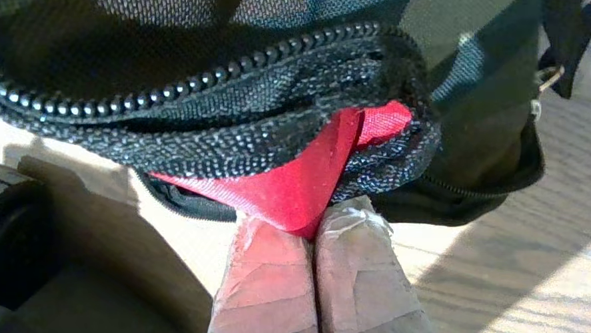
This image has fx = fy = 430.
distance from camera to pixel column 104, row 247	51.9 centimetres
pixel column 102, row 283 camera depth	48.6 centimetres
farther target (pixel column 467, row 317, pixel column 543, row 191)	pixel column 467, row 317
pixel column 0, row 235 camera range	39.9 centimetres
